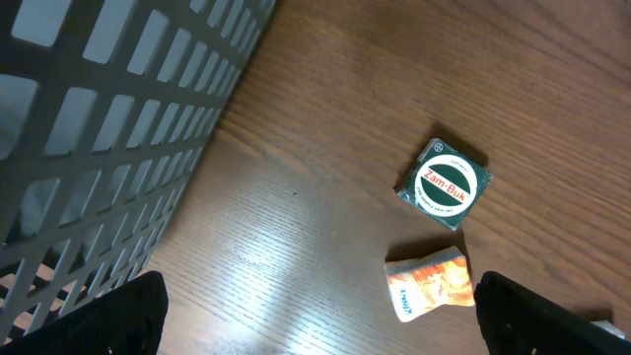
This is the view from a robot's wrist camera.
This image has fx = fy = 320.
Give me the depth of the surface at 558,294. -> In camera coordinates, the surface at 558,294 has a depth of 31.6 cm.
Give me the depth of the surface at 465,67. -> In camera coordinates, the surface at 465,67 has a depth of 29.9 cm.
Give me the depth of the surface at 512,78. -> In camera coordinates, the surface at 512,78 has a depth of 29.7 cm.
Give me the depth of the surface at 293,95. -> In camera coordinates, the surface at 293,95 has a depth of 31.3 cm.
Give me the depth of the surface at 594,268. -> In camera coordinates, the surface at 594,268 has a depth of 31.1 cm.
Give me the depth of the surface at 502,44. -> In camera coordinates, the surface at 502,44 has a depth of 29.5 cm.
